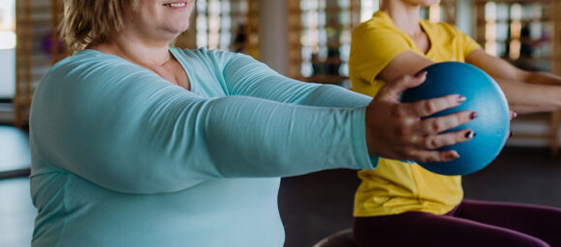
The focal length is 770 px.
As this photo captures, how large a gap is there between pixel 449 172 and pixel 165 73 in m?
0.51

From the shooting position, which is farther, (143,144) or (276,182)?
(276,182)

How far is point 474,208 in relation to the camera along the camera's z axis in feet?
5.96

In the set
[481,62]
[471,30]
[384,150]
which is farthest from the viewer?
[471,30]

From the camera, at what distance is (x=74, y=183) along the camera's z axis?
113cm

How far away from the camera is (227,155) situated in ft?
3.12

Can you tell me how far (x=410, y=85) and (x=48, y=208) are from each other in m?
0.58

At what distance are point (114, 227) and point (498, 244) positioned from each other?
79cm

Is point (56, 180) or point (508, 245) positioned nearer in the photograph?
point (56, 180)

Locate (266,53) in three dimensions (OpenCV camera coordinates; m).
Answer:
(-0.15, -0.75, 8.21)

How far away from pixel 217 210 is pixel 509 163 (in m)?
5.01

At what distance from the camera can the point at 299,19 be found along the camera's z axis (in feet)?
26.4

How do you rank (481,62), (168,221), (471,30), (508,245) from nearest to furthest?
(168,221) < (508,245) < (481,62) < (471,30)

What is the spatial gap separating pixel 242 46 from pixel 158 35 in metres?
7.09

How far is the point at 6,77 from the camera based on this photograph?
865cm

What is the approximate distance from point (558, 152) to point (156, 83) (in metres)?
5.94

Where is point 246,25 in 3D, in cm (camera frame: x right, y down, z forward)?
(-35, -105, 824)

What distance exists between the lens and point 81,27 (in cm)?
127

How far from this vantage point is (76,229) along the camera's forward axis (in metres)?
1.12

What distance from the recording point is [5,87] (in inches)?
342

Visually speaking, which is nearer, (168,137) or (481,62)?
(168,137)

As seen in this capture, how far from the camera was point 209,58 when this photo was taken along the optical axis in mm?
1409

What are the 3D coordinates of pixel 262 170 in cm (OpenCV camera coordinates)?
(-2, 6, 96)
